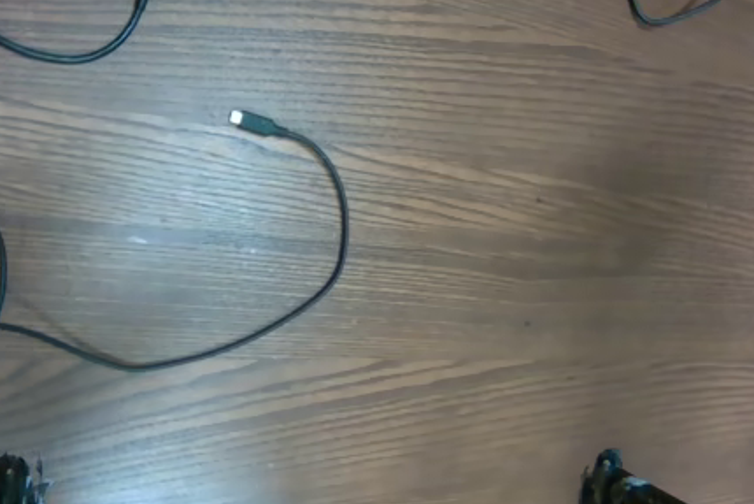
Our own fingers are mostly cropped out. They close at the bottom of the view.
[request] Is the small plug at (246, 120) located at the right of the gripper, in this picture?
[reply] No
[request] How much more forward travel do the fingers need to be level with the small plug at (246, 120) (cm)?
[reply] 33.7 centimeters
